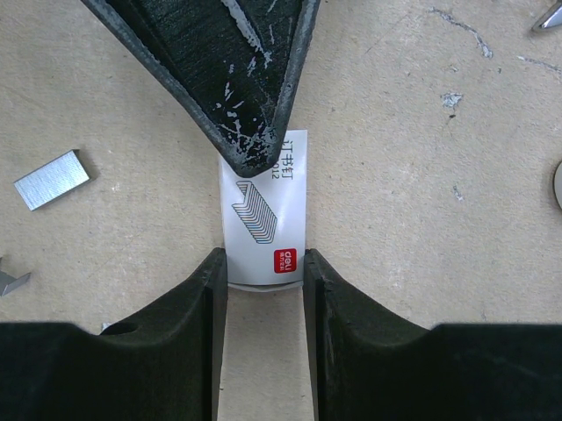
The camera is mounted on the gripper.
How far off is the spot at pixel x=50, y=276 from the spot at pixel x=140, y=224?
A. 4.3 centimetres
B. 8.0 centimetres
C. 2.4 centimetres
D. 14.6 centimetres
A
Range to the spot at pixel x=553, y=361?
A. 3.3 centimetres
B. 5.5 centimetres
A
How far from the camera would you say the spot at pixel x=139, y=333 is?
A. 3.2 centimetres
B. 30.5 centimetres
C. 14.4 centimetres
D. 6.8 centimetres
D
